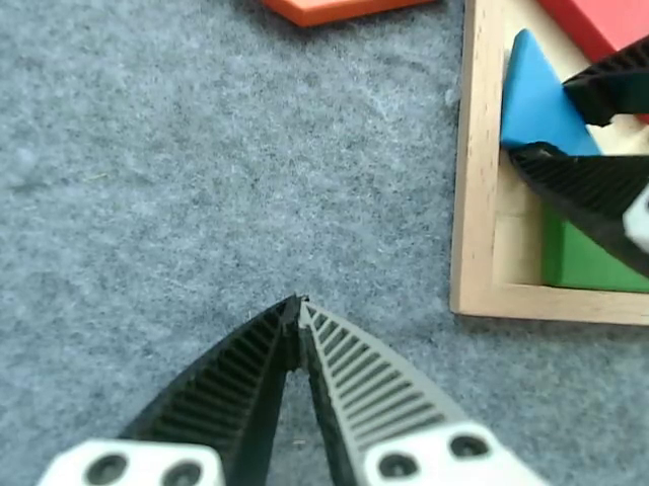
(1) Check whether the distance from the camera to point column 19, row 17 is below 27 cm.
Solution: yes
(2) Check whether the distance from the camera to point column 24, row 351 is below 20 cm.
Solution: yes
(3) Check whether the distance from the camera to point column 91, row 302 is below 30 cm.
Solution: yes
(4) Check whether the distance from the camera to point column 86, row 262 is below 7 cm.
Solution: no
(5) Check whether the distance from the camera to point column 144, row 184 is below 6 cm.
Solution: no
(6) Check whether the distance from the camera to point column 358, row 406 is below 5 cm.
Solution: no
